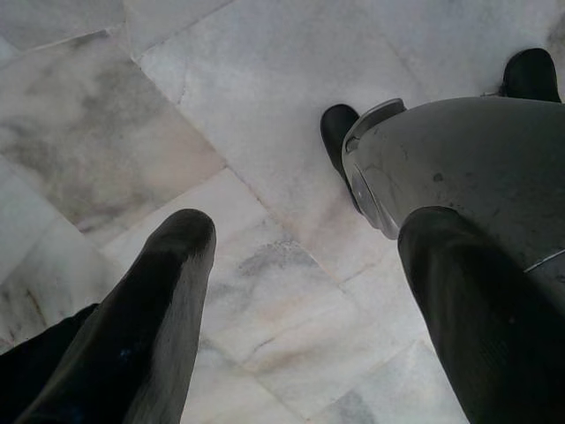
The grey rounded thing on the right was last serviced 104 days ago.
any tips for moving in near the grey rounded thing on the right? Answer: go slowly, avoid bumping its shell
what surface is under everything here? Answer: It's a pale marble tile floor with grey and brownish veining.
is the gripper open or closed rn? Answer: It's open, with the two fingers well apart.
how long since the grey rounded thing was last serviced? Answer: 104 days
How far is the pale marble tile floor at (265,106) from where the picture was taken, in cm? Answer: 55.9 cm
